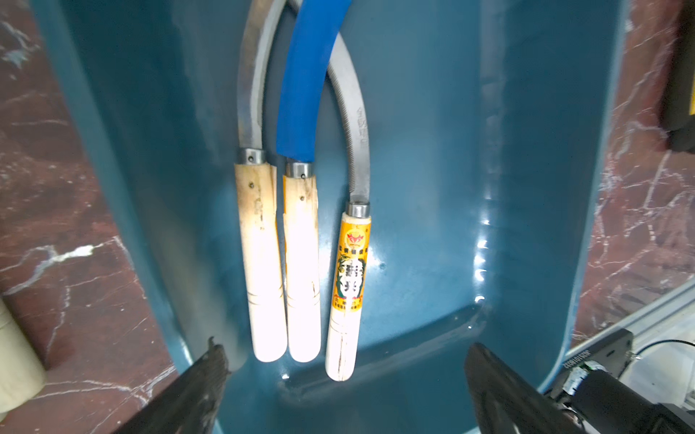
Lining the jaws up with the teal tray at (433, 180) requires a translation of 7.0 centimeters to the right and 2.3 centimeters up.
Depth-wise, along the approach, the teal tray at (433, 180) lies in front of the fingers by 12.7 centimeters.
